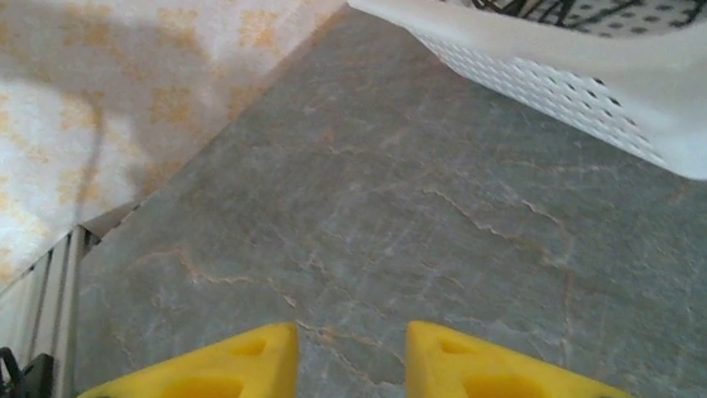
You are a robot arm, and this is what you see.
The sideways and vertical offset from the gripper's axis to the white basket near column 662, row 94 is 9.3 centimetres right and 2.6 centimetres up.
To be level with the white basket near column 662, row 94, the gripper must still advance 7.3 centimetres.
